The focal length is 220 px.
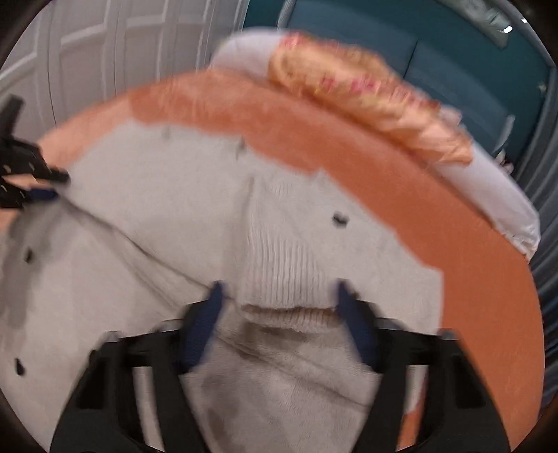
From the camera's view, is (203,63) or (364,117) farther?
(203,63)

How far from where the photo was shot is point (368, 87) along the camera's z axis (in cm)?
51.8

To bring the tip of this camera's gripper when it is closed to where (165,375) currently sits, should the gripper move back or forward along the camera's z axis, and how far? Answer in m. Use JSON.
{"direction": "back", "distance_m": 0.080}

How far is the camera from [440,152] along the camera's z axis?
0.478 metres

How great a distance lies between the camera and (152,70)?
0.900 m

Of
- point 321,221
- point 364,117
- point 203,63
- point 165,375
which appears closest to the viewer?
point 165,375

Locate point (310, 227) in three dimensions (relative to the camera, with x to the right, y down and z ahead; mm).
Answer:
(35, 0, 230)

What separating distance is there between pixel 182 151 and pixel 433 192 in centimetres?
54.2

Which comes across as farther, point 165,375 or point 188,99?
point 188,99

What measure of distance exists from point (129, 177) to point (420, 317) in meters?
0.371

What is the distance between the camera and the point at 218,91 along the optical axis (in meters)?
0.519

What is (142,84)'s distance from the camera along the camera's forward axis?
0.900 meters

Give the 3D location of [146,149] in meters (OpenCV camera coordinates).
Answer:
(-0.187, -0.111, 0.251)

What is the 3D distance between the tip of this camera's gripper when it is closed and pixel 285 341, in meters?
0.049

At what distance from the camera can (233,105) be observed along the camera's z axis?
0.457m

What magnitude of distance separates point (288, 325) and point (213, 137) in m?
0.290

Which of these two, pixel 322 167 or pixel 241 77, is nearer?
pixel 322 167

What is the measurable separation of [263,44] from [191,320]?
2.864 ft

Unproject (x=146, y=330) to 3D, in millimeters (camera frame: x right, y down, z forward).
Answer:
(-97, 77, 125)

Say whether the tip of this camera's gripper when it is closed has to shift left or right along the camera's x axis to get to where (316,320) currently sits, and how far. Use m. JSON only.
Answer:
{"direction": "right", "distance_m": 0.024}

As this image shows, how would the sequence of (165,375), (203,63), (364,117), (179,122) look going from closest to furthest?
(165,375), (179,122), (364,117), (203,63)

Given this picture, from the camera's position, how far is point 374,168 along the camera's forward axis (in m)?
0.399

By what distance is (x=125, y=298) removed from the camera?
0.440 feet

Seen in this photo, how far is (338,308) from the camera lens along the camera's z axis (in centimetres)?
10.1

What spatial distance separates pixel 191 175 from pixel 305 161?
0.605ft

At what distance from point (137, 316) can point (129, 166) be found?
0.650 ft

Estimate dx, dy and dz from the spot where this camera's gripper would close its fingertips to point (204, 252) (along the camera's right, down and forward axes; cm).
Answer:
(-6.4, -1.5, 4.9)
